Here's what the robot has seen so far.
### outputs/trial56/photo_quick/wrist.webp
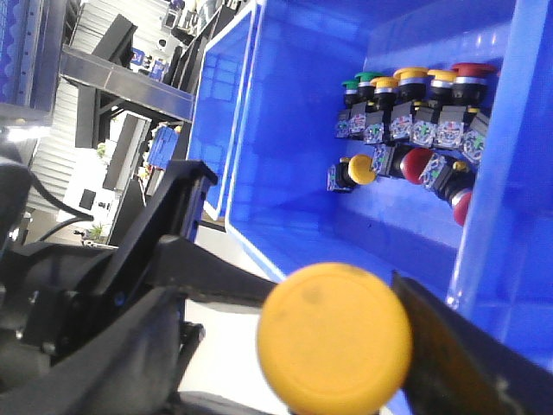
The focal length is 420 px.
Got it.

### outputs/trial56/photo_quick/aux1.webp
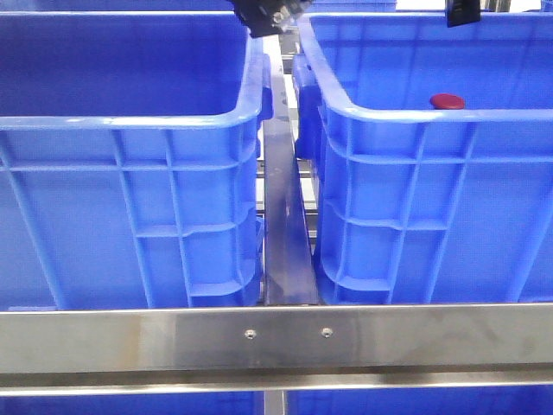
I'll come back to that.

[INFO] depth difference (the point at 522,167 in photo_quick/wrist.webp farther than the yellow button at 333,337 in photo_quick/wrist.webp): 10.0 centimeters
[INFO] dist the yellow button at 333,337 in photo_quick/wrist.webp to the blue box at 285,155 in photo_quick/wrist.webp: 50.3 centimeters
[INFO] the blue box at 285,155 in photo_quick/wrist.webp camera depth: 58.3 centimeters
